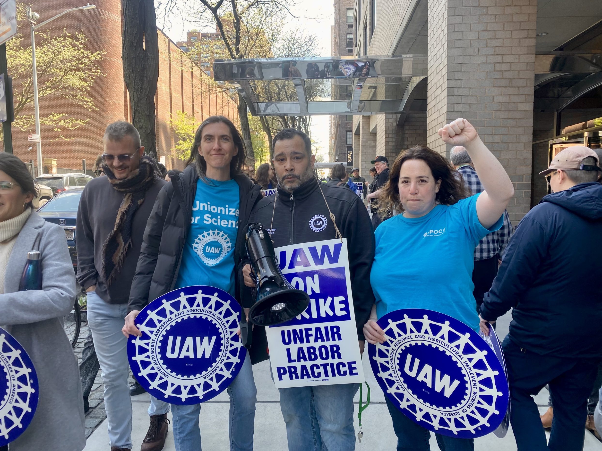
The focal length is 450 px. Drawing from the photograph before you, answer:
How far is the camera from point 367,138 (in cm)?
2180

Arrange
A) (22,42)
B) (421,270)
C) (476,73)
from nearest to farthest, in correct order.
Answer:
1. (421,270)
2. (476,73)
3. (22,42)

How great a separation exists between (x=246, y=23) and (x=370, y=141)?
8895mm

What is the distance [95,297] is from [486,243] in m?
2.82

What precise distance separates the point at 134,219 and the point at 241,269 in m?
0.95

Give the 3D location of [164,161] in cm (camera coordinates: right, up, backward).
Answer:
(-1204, 571, -3959)

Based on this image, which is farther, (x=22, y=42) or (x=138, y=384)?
(x=22, y=42)

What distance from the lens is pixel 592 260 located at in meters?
2.14

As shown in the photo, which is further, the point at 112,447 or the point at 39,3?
the point at 39,3

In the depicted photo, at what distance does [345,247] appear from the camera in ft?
7.08

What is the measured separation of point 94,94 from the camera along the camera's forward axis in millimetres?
33236

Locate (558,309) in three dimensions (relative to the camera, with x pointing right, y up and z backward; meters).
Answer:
(1.25, -0.41, -2.19)

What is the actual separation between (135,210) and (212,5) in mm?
8815

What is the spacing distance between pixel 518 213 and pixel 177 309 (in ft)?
16.2

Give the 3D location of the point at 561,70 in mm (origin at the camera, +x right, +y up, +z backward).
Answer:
(4907, 2932, -8484)

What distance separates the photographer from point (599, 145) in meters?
8.66

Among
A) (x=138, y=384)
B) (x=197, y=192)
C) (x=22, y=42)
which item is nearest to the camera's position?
(x=197, y=192)

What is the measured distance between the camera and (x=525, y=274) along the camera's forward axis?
87.3 inches

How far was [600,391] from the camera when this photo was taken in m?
1.68

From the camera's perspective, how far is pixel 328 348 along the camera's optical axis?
2.19 m

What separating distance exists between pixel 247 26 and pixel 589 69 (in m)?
9.70

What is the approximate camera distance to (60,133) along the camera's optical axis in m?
34.4
